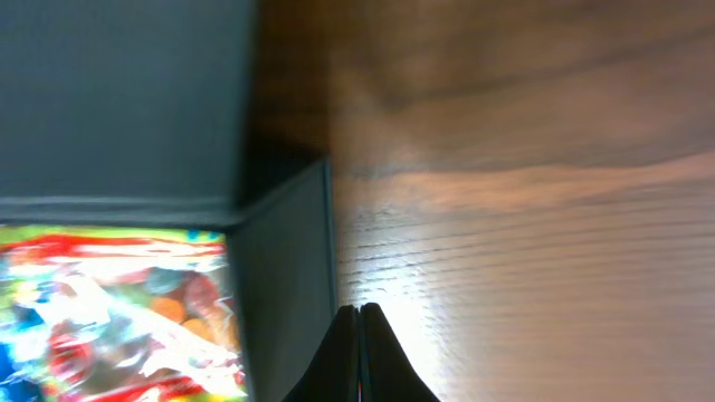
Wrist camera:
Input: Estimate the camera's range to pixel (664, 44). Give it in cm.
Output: 11.6 cm
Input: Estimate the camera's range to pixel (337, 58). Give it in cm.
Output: 13.3 cm
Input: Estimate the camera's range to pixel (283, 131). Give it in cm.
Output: 14.4 cm
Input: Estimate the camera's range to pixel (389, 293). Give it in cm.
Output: 15.7 cm
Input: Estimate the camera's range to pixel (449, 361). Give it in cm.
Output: 16.1 cm
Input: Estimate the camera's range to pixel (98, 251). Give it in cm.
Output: 17.1 cm
